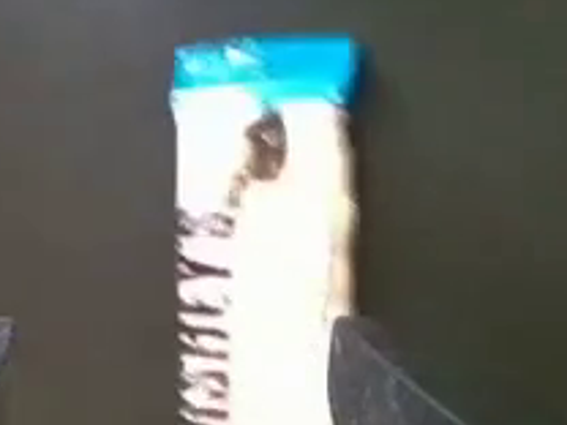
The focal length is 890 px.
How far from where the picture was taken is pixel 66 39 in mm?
181

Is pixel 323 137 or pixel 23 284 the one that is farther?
pixel 23 284

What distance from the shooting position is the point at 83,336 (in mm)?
179

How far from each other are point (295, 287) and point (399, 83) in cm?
3.8

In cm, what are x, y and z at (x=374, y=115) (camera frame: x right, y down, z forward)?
(1.4, -1.6, 15.3)

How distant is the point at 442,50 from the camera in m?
0.15

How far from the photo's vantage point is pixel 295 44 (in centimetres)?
15.6

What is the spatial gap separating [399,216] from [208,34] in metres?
0.05

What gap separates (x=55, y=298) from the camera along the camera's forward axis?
18.2cm

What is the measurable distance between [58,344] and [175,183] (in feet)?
0.15

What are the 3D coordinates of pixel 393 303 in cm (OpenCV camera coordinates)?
(1.7, 1.5, 15.2)

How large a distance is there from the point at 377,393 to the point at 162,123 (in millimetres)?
90

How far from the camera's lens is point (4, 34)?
0.19 m

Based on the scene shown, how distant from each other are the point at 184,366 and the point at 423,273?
0.04m

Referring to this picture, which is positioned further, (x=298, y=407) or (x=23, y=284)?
(x=23, y=284)

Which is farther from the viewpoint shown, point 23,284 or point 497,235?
point 23,284

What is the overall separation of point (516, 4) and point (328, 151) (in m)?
0.04

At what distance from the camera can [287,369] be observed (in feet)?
0.49

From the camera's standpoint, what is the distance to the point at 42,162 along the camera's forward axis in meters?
0.18

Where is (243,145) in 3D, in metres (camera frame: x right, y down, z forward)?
(-0.007, -0.012, 0.155)

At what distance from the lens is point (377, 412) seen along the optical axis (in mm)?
95
